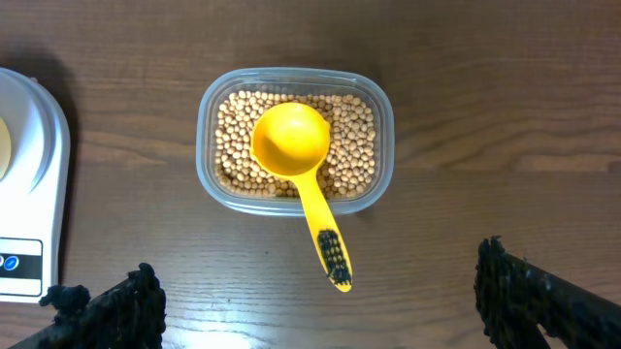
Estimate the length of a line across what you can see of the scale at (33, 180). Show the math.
Real span ≈ 21.1 cm
Edges: (34, 81), (34, 301)
Span in pixels = 301 − 81 = 220 px
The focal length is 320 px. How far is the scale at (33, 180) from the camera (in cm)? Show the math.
Depth = focal length × real span ÷ span in pixels = 320 × 21.1 ÷ 220 = 30.7 cm
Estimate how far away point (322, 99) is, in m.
0.289
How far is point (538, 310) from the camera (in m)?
0.065
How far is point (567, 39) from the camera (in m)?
0.360
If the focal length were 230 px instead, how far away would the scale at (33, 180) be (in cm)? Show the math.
Depth = focal length × real span ÷ span in pixels = 230 × 21.1 ÷ 220 = 22.1 cm
